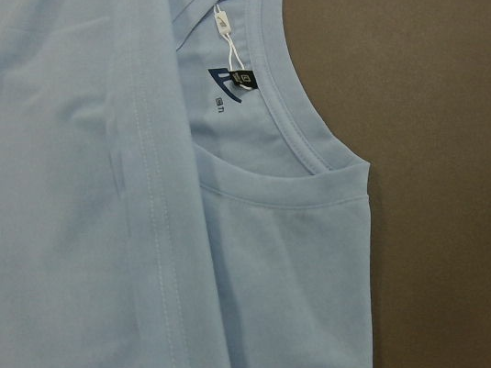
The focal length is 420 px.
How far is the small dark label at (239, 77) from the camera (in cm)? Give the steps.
Physical size ~ 1.6 cm
Edge pixels: (231, 76), (255, 80)
Size in pixels = sqrt((255 - 231)**2 + (80 - 76)**2) = 24 px
Distance from the camera = focal length * physical size / size in pixels = 420 * 1.6 / 24 = 28.0 cm
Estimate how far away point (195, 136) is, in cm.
25.2
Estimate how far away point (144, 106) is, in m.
0.26
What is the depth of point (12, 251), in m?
0.24
